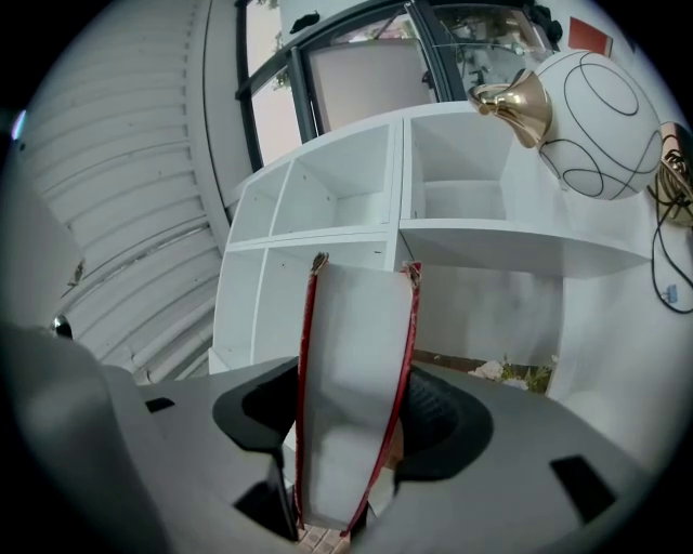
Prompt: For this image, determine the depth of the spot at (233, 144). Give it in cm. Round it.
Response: 111

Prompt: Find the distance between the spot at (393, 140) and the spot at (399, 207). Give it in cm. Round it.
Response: 17

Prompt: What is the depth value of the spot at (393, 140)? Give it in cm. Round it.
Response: 27

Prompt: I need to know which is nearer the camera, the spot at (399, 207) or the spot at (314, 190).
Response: spot at (399, 207)

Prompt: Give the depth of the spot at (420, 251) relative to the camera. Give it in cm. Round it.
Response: 32

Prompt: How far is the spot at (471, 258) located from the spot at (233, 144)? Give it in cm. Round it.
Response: 200

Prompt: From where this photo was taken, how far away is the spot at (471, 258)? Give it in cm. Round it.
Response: 29

